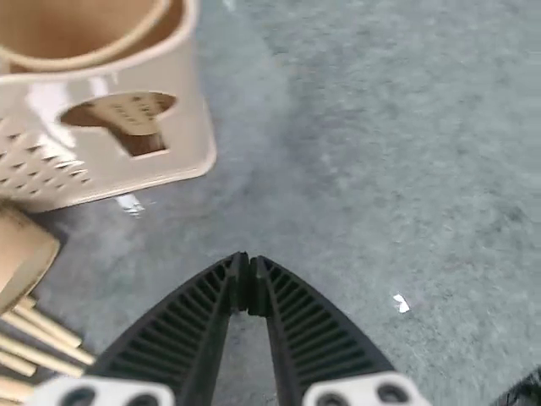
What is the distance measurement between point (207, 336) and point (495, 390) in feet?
0.894

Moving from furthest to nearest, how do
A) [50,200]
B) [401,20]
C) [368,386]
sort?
1. [401,20]
2. [50,200]
3. [368,386]

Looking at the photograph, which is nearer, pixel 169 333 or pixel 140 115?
pixel 169 333

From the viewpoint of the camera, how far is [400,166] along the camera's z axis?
0.302 meters

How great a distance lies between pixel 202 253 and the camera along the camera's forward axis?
0.902ft

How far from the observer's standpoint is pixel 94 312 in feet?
0.855

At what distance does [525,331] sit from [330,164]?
0.630 ft

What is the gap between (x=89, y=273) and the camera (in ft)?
0.870

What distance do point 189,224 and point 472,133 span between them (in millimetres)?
238

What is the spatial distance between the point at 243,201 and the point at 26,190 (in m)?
0.138

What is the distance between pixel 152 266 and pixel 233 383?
0.098 m

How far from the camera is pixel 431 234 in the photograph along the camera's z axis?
11.56 inches

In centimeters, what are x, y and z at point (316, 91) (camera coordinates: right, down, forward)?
(3.0, -9.0, 30.7)

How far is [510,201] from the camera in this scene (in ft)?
1.001

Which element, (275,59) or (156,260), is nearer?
(156,260)

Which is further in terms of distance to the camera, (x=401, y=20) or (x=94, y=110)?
(x=401, y=20)

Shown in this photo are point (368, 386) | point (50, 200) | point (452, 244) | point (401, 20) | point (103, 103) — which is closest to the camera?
point (368, 386)

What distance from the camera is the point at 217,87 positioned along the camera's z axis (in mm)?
300

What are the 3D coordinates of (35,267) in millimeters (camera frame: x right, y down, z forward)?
(-152, 40, 239)

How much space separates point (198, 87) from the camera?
17.8 centimetres

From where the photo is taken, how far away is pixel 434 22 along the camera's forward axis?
33.0cm

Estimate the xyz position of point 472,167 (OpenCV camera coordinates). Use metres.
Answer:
(0.156, -0.029, 0.308)

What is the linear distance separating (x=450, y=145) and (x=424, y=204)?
5.5 centimetres
